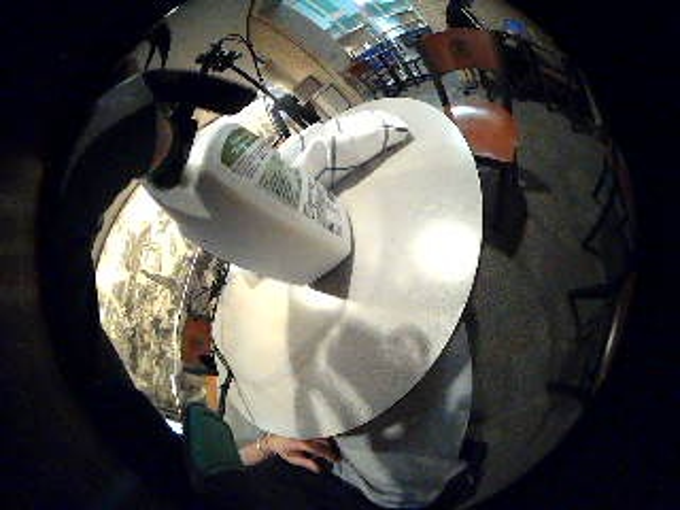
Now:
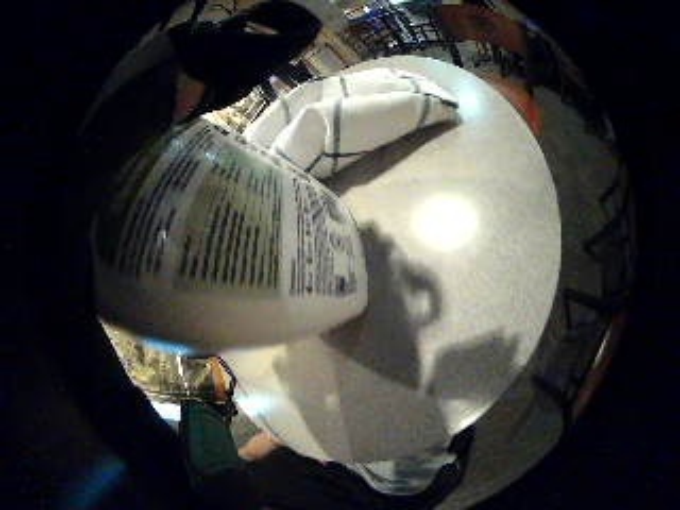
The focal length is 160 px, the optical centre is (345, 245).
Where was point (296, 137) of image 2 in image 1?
[308, 158]
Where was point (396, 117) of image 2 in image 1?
[369, 143]
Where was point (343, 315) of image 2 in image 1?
[332, 251]
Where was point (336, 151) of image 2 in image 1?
[334, 166]
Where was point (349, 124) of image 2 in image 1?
[341, 149]
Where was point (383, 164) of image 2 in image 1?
[364, 173]
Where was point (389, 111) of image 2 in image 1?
[364, 139]
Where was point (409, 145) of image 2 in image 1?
[379, 160]
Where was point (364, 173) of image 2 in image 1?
[352, 181]
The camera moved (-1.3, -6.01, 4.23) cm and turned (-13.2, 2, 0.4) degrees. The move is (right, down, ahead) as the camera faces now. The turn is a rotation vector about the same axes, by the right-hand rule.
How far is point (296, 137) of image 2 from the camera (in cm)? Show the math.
Match in image 1: (308, 158)
Lens distortion: too large to triangulate
Depth ≈ 9.1 cm
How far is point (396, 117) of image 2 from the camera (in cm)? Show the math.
Match in image 1: (369, 143)
Lens distortion: too large to triangulate
Depth ≈ 8.1 cm
